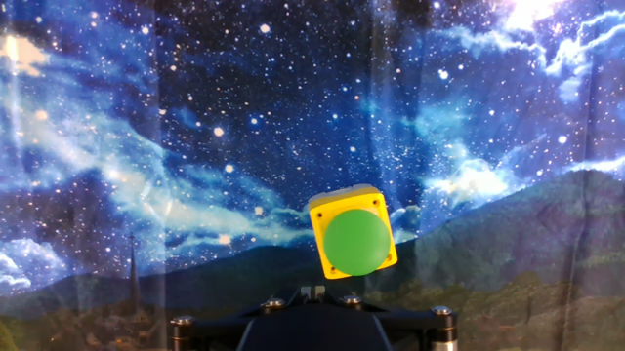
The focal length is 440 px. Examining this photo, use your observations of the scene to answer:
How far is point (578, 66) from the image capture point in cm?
43.9

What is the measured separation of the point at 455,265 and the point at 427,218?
6.1cm

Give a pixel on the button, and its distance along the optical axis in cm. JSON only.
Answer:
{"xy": [356, 242], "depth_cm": 37.4}

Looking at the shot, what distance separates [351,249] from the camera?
1.230 ft

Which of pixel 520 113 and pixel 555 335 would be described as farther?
pixel 555 335

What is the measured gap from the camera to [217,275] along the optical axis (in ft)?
1.502

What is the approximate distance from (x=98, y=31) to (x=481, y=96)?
375mm

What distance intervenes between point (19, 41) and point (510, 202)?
0.508m

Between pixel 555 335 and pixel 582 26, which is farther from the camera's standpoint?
pixel 555 335

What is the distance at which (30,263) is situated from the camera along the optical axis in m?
0.450

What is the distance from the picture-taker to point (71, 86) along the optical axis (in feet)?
1.391

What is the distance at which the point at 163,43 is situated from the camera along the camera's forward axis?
42.2 cm

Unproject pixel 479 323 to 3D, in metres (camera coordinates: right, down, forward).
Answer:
(0.176, 0.154, 0.480)

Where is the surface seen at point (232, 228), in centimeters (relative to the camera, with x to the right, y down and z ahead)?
(-8.5, 4.8, 45.1)

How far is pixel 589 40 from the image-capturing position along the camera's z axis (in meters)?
0.436

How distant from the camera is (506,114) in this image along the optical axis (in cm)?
44.4

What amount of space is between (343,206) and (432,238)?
0.415 ft
